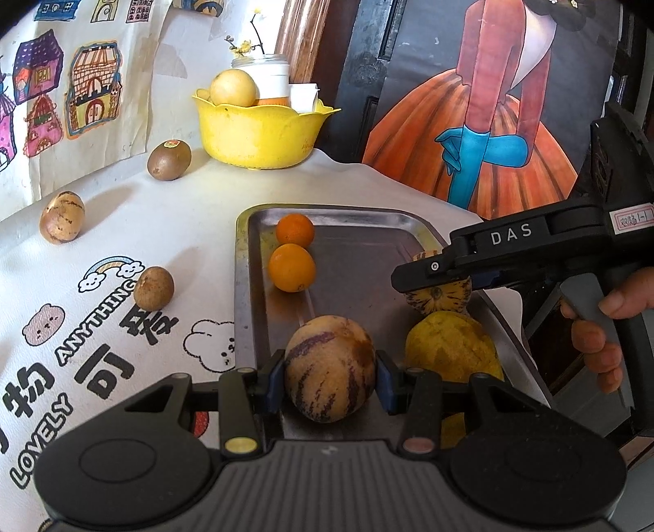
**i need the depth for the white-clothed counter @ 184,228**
25.4 cm.

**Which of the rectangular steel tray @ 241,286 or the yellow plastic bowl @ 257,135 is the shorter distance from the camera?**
The rectangular steel tray.

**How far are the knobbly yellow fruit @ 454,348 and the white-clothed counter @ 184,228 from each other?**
24.2 cm.

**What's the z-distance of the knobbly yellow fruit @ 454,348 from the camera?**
14.4 cm.

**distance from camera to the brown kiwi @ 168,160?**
30.2 cm.

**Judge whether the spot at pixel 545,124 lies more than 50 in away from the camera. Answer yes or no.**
No.

